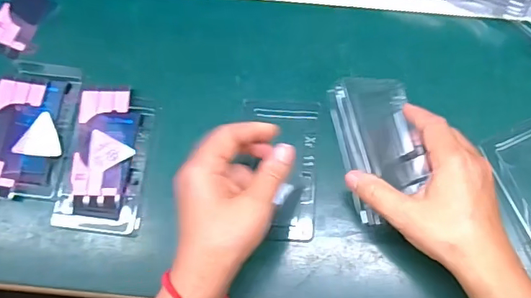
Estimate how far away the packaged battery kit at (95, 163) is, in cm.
41.6
